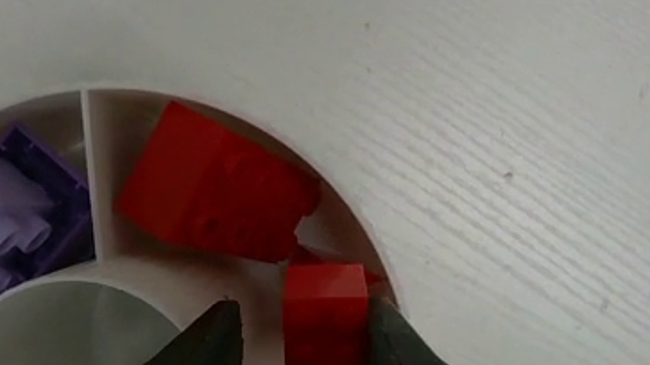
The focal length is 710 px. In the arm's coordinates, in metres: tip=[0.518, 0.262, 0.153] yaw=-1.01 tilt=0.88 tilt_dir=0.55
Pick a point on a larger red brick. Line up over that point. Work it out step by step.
Larger red brick: at (213, 204)
Going straight down, the gripper lands at: (302, 314)
Error right in the picture ≈ -0.023 m
Error up in the picture ≈ 0.024 m
Picture right, in the arm's axes = (cos(yaw), sin(yaw)) = (cos(-1.01), sin(-1.01)) = (0.532, -0.847)
Picture up, in the arm's axes = (-sin(yaw), cos(yaw)) = (0.847, 0.532)
Move = error right × picture right + error up × picture up = -0.023 × (0.532, -0.847) + 0.024 × (0.847, 0.532) = (0.008, 0.032) m
New position = tip + move = (0.518, 0.262) + (0.008, 0.032) = (0.526, 0.294) m
Length of the move = √(0.008² + 0.032²) = 0.033 m
Already lined up (within 0.02 m)? 0.033 ≥ 0.02, so no
